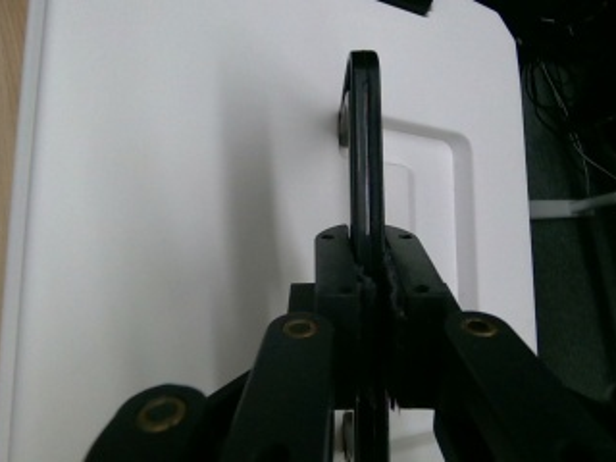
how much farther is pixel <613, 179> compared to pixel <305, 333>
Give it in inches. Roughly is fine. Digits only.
61
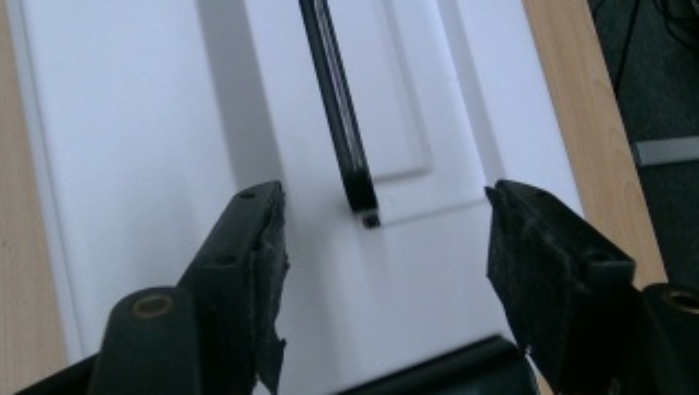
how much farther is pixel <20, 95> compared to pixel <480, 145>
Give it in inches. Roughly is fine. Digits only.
3
